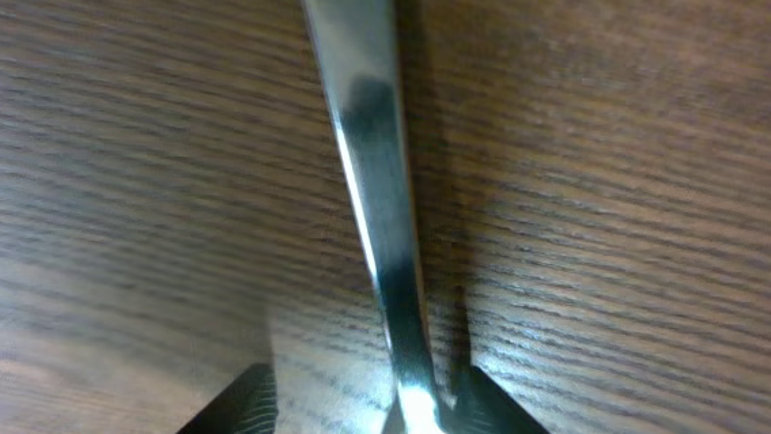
- how much to move the arm left or right and up or down so it lines up with the thin shiny metal utensil at (347, 6)
Answer in a sentence.
- Jog 0.002 m left and 0.074 m up.
- Measured only along the gripper's pointing direction, how far away from the fingertips is the thin shiny metal utensil at (347, 6)? Tell me briefly.
- Estimated 0.015 m.
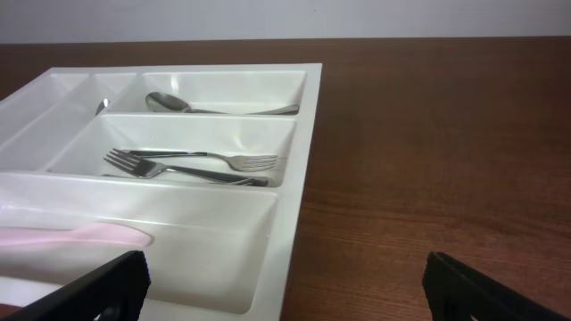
- Measured only along the gripper's pointing direction, how far away from the fingertips is the metal spoon at (163, 102)? Tell me briefly.
- Estimated 0.327 m.
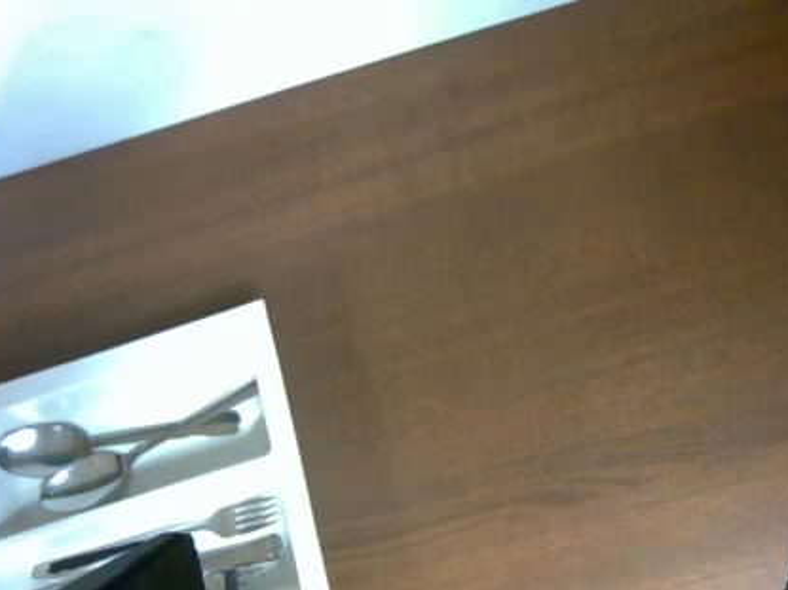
- Measured only along the gripper's pointing direction, how far away from the fingertips is the metal utensil at (247, 515)? Tell me briefly.
- Estimated 0.298 m.
